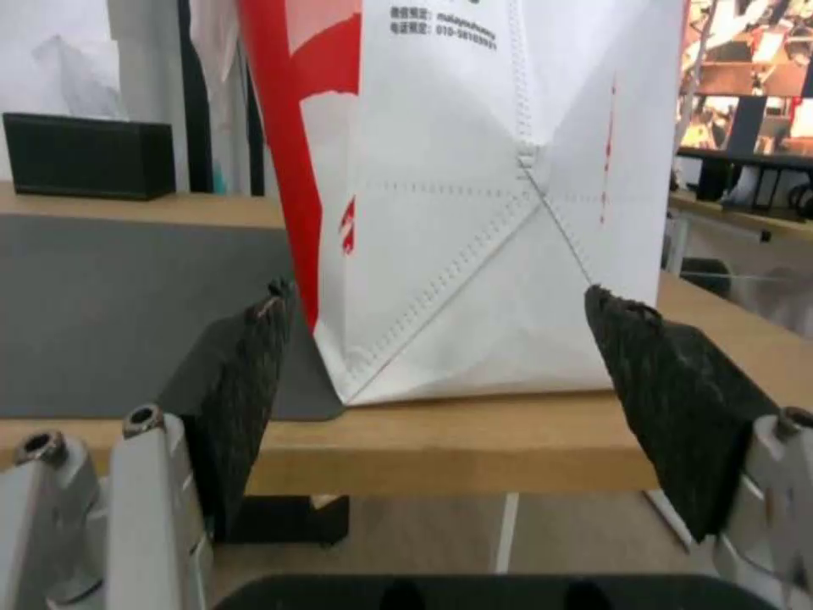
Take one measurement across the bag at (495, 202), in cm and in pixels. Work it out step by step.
True size ≈ 22.9 cm
Endpoints: (282, 202), (666, 202)
Apparent size = 666 - 282 = 384 px
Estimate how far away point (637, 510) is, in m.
1.393
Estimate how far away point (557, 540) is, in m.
1.257
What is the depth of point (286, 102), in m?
0.237
